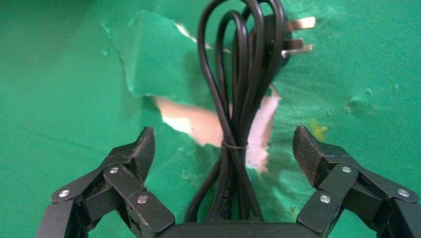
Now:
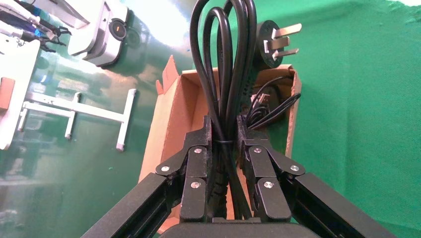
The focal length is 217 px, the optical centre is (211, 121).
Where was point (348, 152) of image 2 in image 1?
out of view
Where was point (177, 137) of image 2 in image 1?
out of view
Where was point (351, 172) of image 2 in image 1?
out of view
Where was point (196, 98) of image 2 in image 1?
out of view
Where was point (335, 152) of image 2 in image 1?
out of view
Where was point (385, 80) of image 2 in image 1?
out of view
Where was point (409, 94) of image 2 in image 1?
out of view
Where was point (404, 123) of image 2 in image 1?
out of view
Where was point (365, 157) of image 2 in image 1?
out of view
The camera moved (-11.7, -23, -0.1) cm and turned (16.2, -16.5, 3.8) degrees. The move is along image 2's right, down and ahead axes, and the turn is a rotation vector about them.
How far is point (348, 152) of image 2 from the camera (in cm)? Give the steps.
Same point in image 1: out of view, so can't triangulate
Depth by eye ≈ 25.8 cm
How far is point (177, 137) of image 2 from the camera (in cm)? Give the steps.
Same point in image 1: out of view, so can't triangulate
Depth by eye ≈ 38.8 cm
